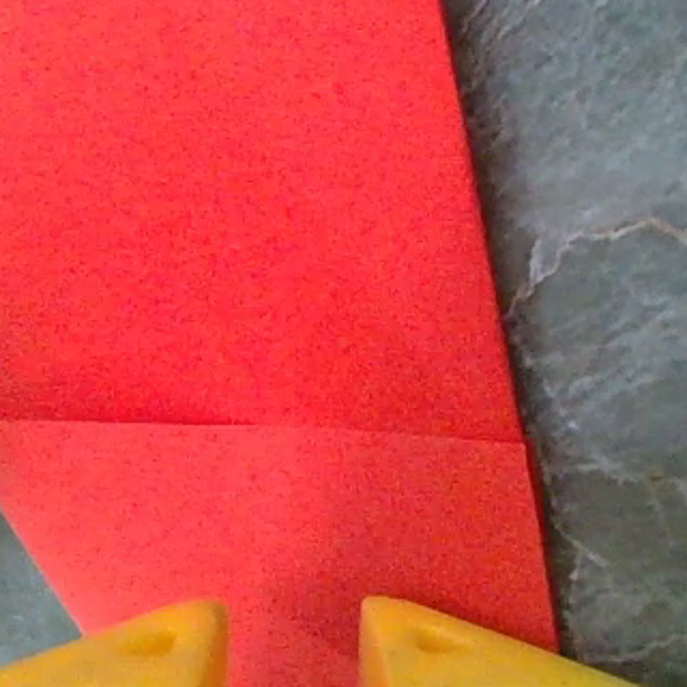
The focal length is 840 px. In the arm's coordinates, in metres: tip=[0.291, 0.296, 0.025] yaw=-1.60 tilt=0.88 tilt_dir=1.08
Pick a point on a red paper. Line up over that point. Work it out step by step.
Red paper: at (230, 222)
Going straight down, the gripper lands at: (335, 622)
Offset right in the picture ~ -0.017 m
Offset up in the picture ~ 0.046 m
Picture right, in the arm's axes = (cos(yaw), sin(yaw)) = (cos(-1.60), sin(-1.60)) = (-0.029, -1.000)
Picture up, in the arm's axes = (-sin(yaw), cos(yaw)) = (1.000, -0.029)
Move = offset right * picture right + offset up * picture up = -0.017 * (-0.029, -1.000) + 0.046 * (1.000, -0.029) = (0.046, 0.016) m
Target = tip + move = (0.291, 0.296) + (0.046, 0.016) = (0.337, 0.312) m
Distance to move = sqrt(0.046**2 + 0.016**2) = 0.049 m
Lined up to begin with (within 0.02 m)? 0.049 >= 0.02, so no
